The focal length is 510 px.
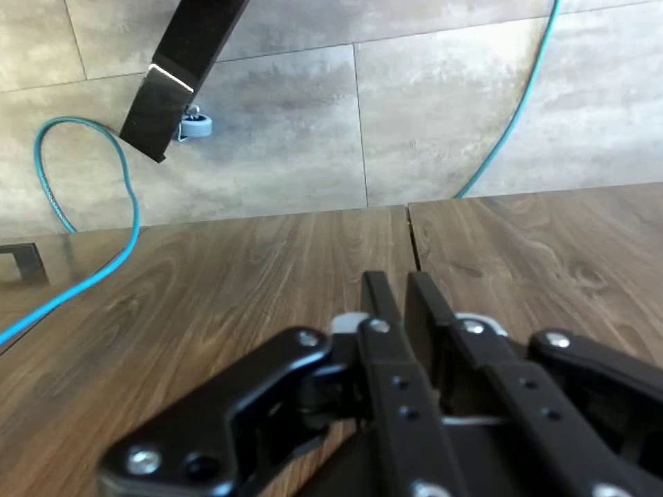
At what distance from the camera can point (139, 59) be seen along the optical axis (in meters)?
0.83

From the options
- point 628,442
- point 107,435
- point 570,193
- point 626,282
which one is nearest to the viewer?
point 628,442

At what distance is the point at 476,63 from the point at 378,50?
0.15 meters

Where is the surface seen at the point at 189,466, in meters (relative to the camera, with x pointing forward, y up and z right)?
(0.083, -0.036, -0.024)

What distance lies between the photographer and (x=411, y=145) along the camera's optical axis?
860 millimetres

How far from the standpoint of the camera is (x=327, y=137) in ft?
2.83

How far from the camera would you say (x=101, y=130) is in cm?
88.4

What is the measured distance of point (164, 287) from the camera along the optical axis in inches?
23.90

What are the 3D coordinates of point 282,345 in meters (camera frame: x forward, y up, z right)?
(0.117, -0.023, -0.011)

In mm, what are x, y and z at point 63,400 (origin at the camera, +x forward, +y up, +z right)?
(416, -129, -227)

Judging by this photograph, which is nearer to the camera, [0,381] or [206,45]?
[0,381]

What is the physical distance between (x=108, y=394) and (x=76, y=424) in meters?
0.04

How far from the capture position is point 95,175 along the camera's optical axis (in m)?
0.92

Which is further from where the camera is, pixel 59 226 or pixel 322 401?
pixel 59 226

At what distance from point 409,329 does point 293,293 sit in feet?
1.31

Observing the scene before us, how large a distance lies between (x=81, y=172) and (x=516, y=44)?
77.4 cm

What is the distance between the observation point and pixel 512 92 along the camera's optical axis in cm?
82.0

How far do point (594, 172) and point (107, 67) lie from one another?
2.730 ft

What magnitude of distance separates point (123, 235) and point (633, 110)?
84.6 cm

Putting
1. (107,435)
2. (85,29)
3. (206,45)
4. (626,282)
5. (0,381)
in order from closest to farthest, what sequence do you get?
1. (107,435)
2. (0,381)
3. (626,282)
4. (206,45)
5. (85,29)

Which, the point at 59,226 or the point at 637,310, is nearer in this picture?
the point at 637,310

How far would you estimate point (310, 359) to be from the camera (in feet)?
0.37

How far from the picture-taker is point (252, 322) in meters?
0.51
